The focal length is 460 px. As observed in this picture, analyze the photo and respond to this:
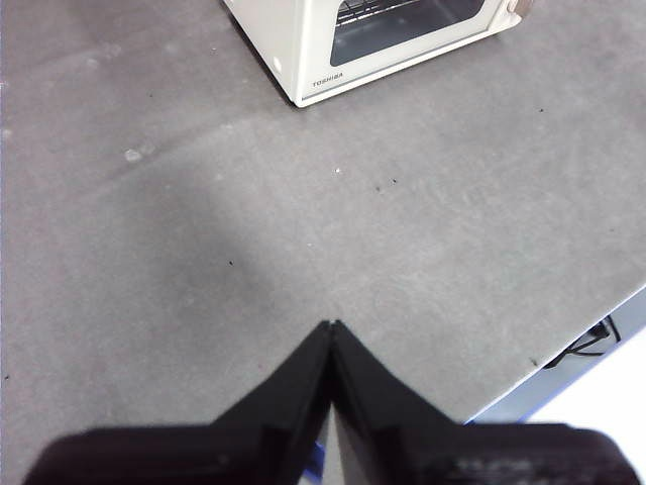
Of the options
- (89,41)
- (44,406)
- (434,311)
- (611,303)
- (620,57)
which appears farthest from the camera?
(620,57)

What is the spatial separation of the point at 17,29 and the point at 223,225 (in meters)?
0.375

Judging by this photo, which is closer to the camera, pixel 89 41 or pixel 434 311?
pixel 434 311

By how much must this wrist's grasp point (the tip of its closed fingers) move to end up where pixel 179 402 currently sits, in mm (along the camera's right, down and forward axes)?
(-138, 114, 293)

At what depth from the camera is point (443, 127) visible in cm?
58.6

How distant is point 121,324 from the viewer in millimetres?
437

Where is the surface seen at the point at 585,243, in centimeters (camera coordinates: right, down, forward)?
(30.1, 0.0, 54.3)

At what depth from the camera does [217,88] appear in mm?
567

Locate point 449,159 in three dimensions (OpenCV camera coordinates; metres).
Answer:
(0.147, -0.104, 0.567)

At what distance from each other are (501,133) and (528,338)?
26.7 centimetres

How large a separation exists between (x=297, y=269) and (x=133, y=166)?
0.216 m

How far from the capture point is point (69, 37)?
570mm

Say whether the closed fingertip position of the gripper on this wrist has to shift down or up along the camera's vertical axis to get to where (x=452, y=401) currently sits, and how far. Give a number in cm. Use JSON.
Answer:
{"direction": "down", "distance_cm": 12.4}

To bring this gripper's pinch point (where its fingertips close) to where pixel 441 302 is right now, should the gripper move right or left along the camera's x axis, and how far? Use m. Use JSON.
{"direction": "right", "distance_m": 0.117}

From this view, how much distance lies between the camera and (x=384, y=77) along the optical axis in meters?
0.609

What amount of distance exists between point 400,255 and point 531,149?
0.242 m

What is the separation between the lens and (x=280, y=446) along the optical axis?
2.64 inches

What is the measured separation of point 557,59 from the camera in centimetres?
66.7

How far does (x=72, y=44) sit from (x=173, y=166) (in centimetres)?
21.8

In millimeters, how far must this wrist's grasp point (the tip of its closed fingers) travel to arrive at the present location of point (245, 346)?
338

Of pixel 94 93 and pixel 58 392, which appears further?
pixel 94 93

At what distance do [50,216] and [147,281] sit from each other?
0.124 meters

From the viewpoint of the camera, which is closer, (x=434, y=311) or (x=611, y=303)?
(x=434, y=311)

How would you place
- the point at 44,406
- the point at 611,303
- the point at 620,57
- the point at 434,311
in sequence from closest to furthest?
the point at 44,406 → the point at 434,311 → the point at 611,303 → the point at 620,57

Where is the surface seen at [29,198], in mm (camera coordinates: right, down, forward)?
(-312, -46, 477)

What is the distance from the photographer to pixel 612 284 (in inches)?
20.62

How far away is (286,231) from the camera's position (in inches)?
19.63
